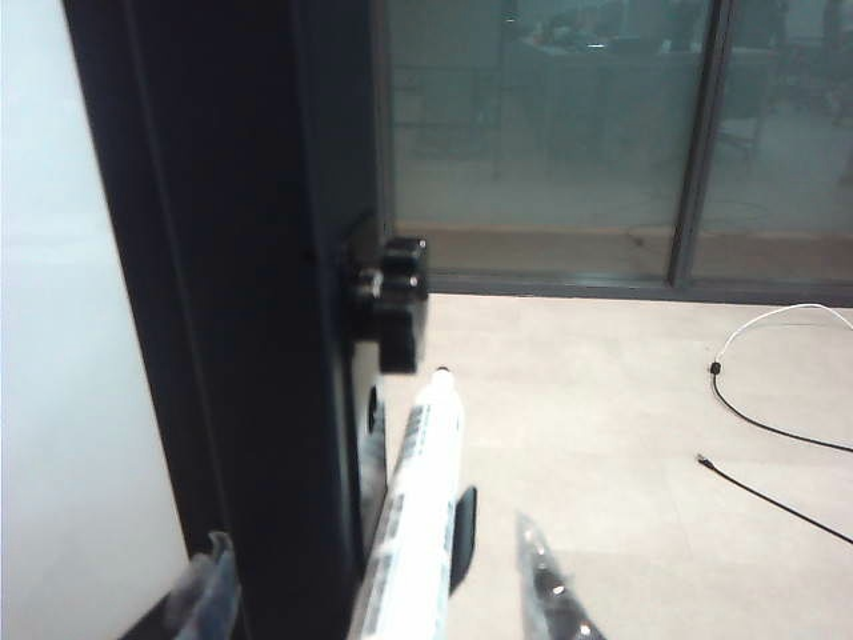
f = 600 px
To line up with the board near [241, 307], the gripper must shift left.
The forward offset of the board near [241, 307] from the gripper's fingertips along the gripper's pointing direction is 7 mm.
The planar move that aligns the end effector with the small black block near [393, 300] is 3 mm to the right and 37 mm up.
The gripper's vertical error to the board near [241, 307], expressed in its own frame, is 41 mm up.
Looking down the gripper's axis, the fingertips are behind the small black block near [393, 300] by 16 mm.
